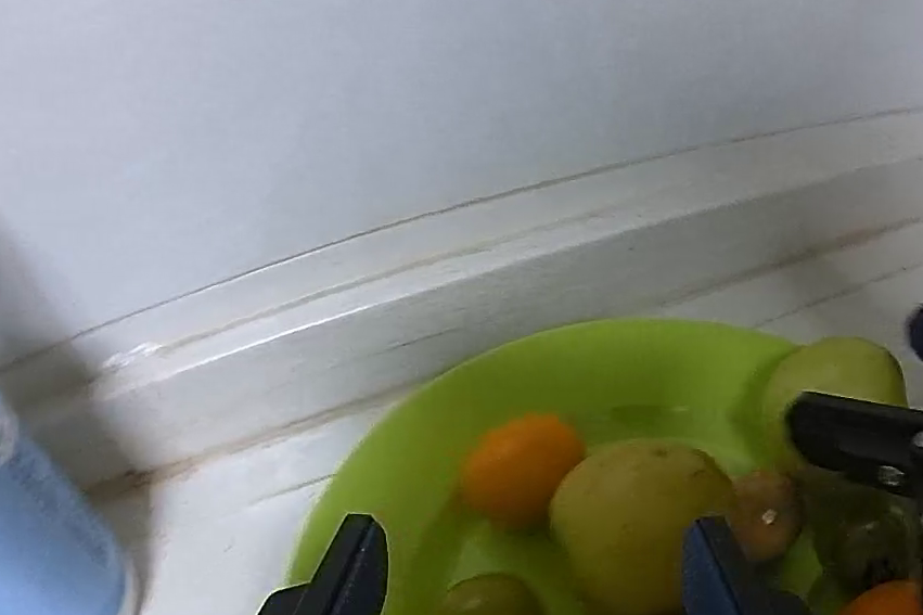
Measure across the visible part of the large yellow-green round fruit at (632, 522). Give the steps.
Actual span ≈ 4.5 cm
Endpoints: (589, 600), (678, 443)
Span in the image = √((678 - 589)² + (600 - 443)²) = 180 px
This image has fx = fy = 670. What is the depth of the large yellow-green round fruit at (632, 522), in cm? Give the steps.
Distance = focal length × actual span / span in the image = 670 × 4.5 / 180 = 16.8 cm
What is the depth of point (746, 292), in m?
0.286
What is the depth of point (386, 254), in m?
0.230
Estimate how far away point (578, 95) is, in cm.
21.9
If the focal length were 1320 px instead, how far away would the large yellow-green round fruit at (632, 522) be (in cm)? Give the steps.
Distance = focal length × actual span / span in the image = 1320 × 4.5 / 180 = 33.0 cm
